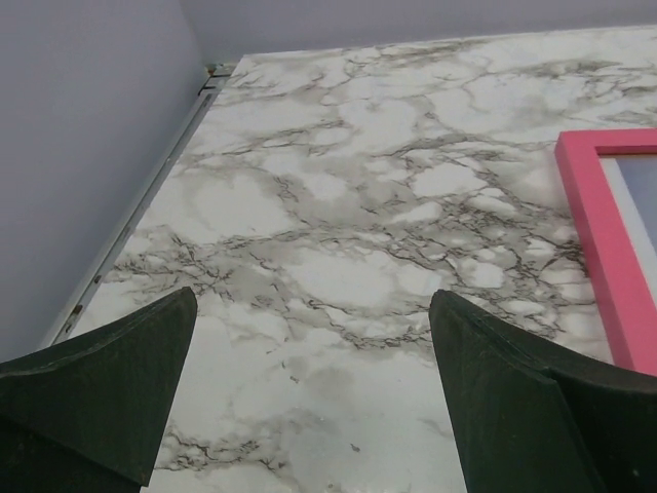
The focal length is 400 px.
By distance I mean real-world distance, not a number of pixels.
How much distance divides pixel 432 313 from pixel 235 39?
52.6 cm

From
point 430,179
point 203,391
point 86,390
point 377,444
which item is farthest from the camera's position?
point 430,179

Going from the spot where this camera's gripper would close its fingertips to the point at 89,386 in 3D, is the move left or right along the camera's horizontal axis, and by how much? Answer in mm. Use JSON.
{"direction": "left", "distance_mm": 44}

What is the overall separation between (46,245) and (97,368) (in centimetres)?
31.1

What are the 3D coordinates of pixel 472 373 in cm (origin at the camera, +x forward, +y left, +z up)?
(10.7, -3.8, -3.3)

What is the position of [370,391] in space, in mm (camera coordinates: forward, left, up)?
(235, -23, -82)

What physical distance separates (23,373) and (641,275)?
0.953ft

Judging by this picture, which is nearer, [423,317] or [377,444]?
[377,444]

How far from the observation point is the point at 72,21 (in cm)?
35.4

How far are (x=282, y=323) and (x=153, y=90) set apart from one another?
34.9cm

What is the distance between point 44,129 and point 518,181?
39.0 cm

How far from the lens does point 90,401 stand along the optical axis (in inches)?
3.27

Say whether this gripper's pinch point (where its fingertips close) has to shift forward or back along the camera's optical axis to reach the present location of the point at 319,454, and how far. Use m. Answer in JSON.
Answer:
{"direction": "forward", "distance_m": 0.068}

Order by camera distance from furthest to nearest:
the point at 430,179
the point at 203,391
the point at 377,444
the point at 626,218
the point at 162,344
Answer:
the point at 430,179 > the point at 626,218 > the point at 203,391 > the point at 377,444 > the point at 162,344

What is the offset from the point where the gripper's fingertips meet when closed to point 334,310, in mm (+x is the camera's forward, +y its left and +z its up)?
(123, -8, -21)

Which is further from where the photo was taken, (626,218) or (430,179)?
(430,179)

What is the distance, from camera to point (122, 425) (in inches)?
3.77

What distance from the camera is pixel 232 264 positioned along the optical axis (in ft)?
1.022

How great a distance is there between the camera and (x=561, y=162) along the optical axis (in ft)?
1.046

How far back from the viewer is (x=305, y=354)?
0.837 ft

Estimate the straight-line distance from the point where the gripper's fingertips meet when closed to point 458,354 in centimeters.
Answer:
5.5

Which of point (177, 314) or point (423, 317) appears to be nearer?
point (177, 314)

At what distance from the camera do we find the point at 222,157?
15.78 inches

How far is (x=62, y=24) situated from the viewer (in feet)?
1.128

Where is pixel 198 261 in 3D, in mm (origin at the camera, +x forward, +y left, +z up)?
(318, 105, -8)

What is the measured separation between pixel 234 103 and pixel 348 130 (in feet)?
0.510

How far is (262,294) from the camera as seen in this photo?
0.950 ft
